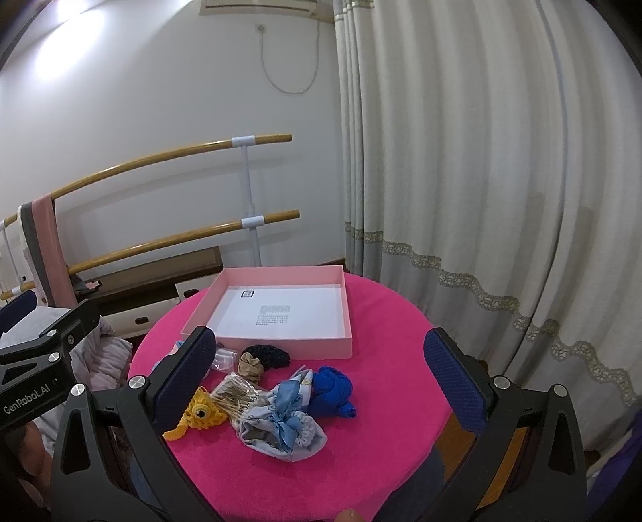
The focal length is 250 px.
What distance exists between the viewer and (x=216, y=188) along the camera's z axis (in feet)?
4.740

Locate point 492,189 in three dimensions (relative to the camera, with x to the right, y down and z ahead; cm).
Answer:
(68.5, -27.9, 77.7)

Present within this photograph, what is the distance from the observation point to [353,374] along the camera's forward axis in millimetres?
330

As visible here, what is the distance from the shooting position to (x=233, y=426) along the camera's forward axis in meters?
0.245

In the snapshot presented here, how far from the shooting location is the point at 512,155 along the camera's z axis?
0.621 meters

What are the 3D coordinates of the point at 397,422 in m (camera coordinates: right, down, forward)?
(0.098, 0.201, 0.249)

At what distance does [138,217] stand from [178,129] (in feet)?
1.965

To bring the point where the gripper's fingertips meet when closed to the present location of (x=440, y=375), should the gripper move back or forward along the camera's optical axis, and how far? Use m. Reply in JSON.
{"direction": "back", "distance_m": 0.039}

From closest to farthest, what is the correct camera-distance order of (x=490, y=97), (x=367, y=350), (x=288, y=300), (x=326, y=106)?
(x=367, y=350) → (x=288, y=300) → (x=490, y=97) → (x=326, y=106)

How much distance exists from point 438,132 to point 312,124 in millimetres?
927

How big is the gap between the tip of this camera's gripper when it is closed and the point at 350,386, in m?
0.197

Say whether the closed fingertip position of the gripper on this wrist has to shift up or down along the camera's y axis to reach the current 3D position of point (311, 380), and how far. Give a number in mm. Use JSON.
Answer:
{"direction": "down", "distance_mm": 110}

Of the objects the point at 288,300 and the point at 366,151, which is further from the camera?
the point at 366,151

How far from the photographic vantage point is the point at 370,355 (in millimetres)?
362

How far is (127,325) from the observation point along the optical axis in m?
1.137

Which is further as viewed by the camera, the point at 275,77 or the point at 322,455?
the point at 275,77

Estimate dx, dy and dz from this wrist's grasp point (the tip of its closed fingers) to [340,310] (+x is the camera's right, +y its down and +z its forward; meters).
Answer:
(0.042, 0.060, 0.343)

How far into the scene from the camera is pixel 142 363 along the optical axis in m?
0.336

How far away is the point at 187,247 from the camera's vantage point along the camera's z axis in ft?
4.879

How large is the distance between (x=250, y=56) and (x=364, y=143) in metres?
0.958

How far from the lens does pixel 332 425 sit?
0.837 ft

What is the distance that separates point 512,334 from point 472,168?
2.308 feet

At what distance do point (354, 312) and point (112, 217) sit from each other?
1601 millimetres

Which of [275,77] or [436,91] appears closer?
[436,91]

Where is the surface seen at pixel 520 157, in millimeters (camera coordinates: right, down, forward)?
(700, -358, 592)

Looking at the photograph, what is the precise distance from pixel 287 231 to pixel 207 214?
0.590 m

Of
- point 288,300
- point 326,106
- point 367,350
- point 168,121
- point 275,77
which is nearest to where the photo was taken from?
point 367,350
